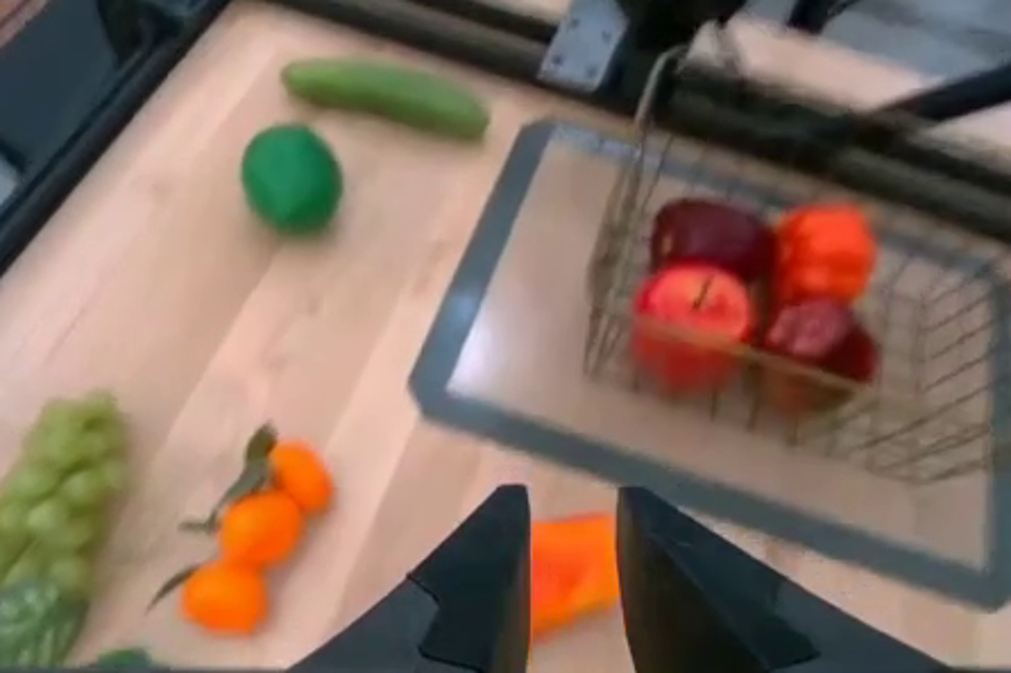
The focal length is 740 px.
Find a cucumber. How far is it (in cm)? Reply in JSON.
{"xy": [402, 94], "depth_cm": 56.4}
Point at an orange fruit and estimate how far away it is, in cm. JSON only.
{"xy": [261, 524], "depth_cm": 38.7}
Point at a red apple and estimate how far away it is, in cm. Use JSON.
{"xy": [694, 311], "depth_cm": 45.0}
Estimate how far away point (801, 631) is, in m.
0.06
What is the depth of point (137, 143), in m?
0.55
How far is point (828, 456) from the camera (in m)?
0.50
